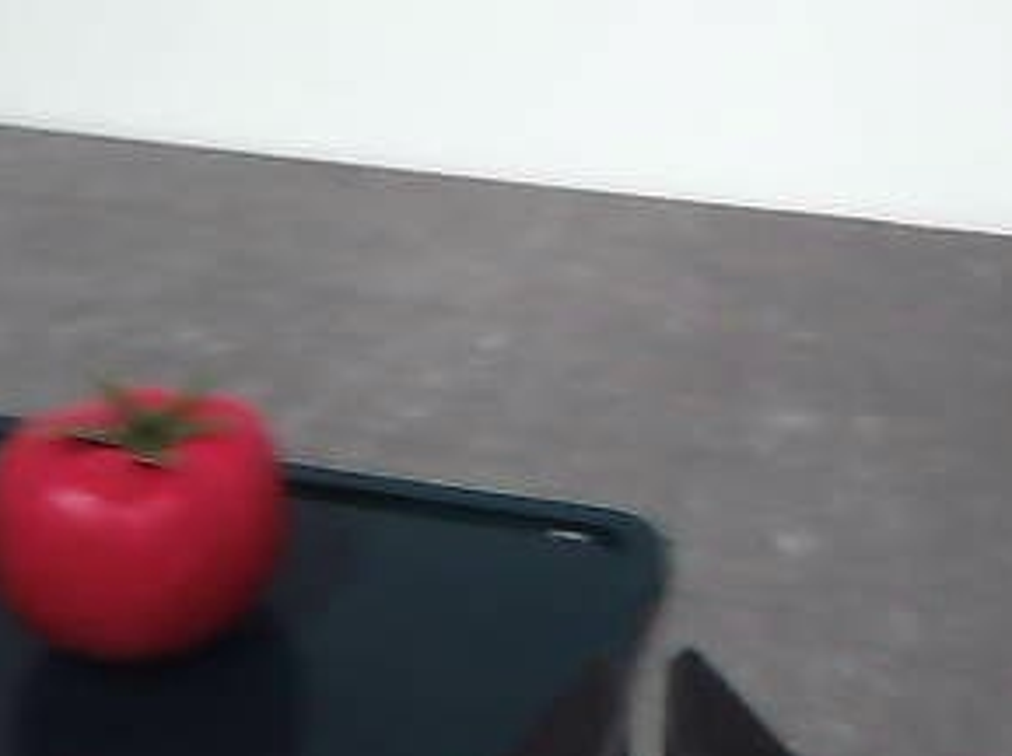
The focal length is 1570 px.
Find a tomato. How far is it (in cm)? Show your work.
Pixel: (131, 509)
Opposite edges: (133, 390), (133, 656)
Size in the image = 656 - 390 = 266 px
Real size ~ 7.5 cm
Distance from the camera = focal length * real size / size in the image = 1570 * 7.5 / 266 = 44.3 cm
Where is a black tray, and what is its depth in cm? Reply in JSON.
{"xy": [425, 614], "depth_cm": 47.0}
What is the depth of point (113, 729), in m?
0.42
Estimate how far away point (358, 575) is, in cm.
48.7
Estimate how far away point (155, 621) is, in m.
0.42
